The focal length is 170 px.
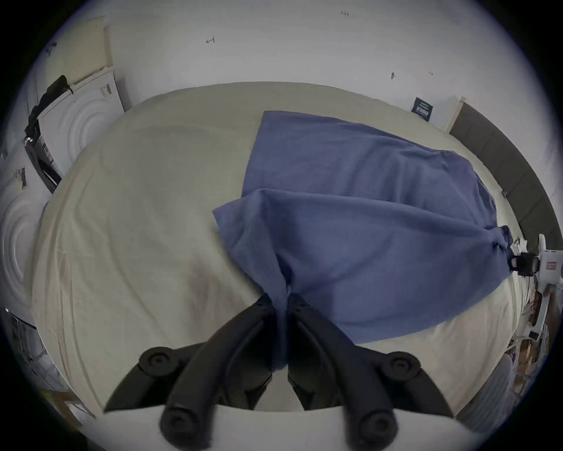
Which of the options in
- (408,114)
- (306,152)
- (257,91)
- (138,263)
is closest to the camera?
(138,263)

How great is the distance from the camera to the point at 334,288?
0.132 m

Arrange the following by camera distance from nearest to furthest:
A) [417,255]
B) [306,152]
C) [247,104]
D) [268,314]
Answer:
[268,314] < [417,255] < [306,152] < [247,104]

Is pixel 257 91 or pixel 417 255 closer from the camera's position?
pixel 417 255

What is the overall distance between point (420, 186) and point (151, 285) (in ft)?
1.176

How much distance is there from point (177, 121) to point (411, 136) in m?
0.612

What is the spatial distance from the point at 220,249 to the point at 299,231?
0.235 ft

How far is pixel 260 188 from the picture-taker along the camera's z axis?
169mm

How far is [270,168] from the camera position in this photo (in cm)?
18.6

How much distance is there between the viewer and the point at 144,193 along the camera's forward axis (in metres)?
0.161

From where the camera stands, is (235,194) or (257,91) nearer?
(235,194)

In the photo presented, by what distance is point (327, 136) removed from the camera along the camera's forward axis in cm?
23.2

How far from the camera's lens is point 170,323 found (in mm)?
97

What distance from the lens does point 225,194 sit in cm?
16.3

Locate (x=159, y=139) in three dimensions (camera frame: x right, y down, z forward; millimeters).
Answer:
(-237, -168, 234)

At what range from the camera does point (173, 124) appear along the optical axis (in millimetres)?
271

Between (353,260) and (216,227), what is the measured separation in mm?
128

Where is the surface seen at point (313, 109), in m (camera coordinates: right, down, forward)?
(0.074, -0.273, 0.325)

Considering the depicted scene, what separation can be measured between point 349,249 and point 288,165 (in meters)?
0.118

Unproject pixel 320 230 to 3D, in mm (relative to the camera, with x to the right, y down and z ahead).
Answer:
(35, 4, 152)

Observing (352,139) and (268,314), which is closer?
(268,314)

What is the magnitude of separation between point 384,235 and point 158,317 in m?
0.225

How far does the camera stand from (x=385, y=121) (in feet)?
1.216
